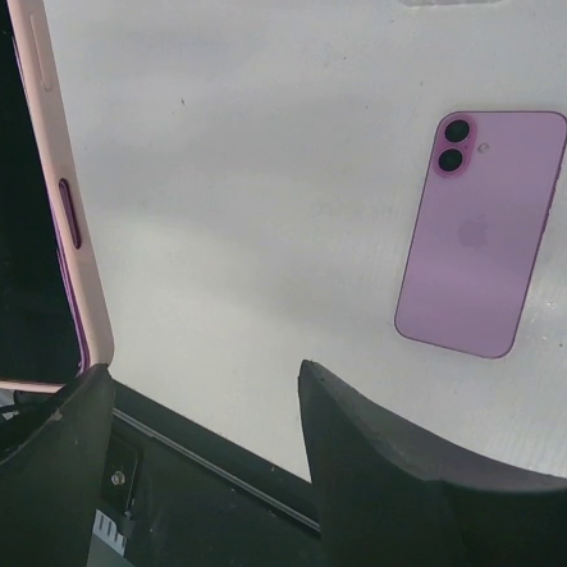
Relative to the end effector, the phone at (494, 167) falls on the right.
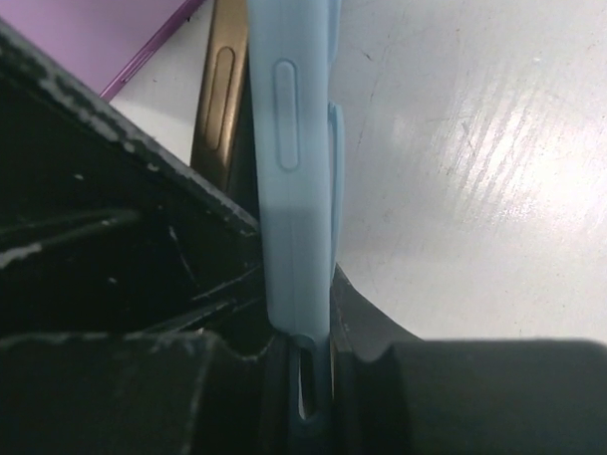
Relative to the end effector, the purple case at (100, 26) falls on the left.
